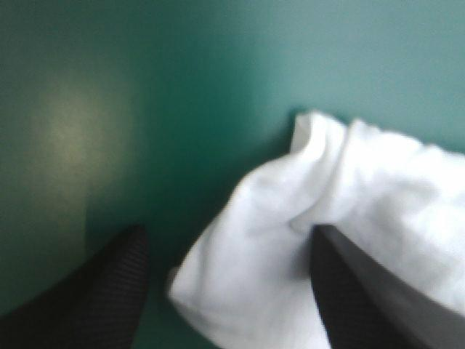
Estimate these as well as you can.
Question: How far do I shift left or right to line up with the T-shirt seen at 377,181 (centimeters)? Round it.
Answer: That's 5 centimeters to the right.

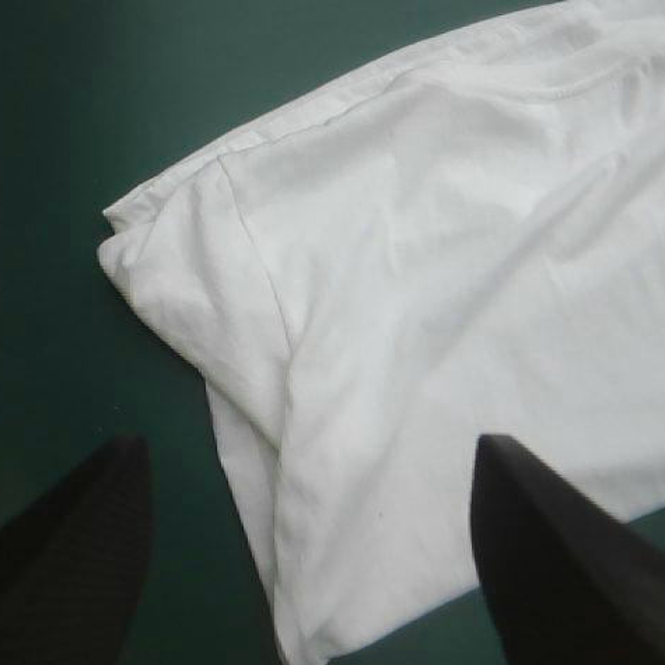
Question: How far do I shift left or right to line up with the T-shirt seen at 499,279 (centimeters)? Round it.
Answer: That's 11 centimeters to the right.

